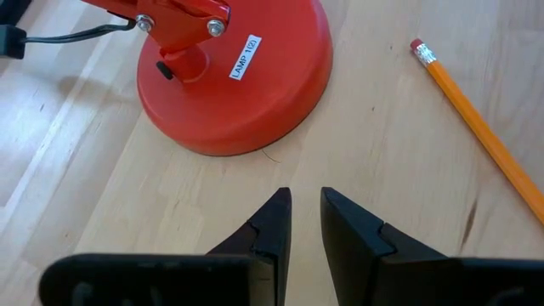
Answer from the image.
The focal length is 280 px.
am i left of the orange pencil
yep

How far past the fingertips, in the pointing direction, is the orange pencil?
~2.8cm

